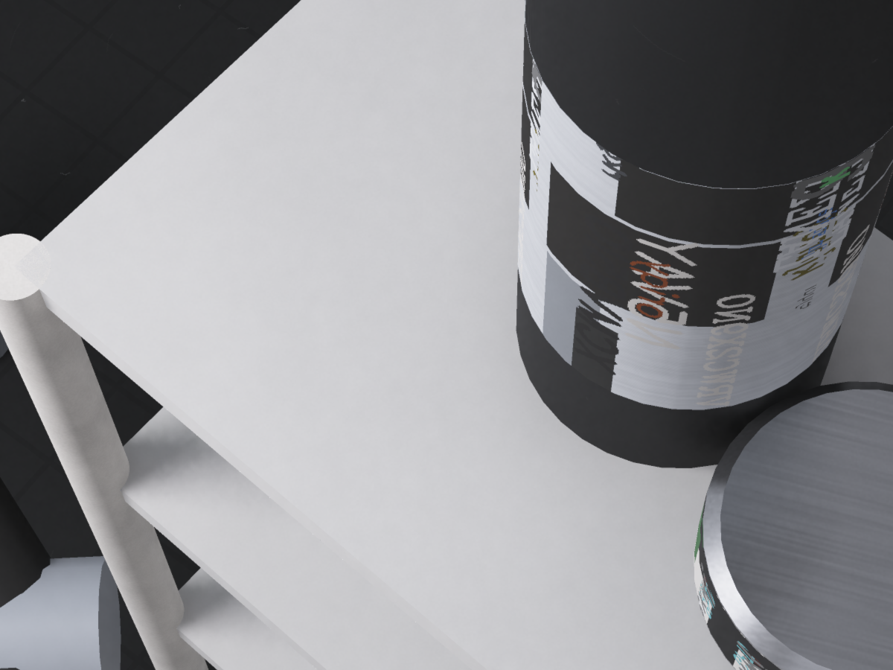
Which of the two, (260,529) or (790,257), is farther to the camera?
(260,529)

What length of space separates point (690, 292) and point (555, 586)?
0.115 metres

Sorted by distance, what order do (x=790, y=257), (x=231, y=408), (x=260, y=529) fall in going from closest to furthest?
(x=790, y=257) → (x=231, y=408) → (x=260, y=529)

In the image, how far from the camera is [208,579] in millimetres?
916

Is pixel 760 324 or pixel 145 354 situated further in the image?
pixel 145 354

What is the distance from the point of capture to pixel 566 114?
0.470 m

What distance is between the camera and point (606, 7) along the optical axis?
42.2 centimetres

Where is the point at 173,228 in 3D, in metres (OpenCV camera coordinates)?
(-0.078, -0.030, 0.636)

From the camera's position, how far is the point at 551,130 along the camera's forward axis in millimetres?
484

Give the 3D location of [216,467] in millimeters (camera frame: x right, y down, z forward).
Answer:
(-80, 46, 771)

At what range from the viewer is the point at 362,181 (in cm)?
64.1

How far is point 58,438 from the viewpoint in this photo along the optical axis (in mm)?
720

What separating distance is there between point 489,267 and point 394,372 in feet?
0.137

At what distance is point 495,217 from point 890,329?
0.377 feet

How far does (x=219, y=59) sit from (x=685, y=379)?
896mm

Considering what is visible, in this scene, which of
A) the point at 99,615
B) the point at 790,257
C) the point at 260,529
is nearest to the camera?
the point at 790,257

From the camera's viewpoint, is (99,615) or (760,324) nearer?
(760,324)

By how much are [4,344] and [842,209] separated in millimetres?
890

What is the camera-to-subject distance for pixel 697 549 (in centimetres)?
57.5

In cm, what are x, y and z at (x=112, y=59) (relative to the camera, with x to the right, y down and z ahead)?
(-21.0, -17.3, 140.3)

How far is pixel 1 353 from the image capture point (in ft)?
4.296

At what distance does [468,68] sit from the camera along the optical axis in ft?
2.155

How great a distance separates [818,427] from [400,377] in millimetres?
118
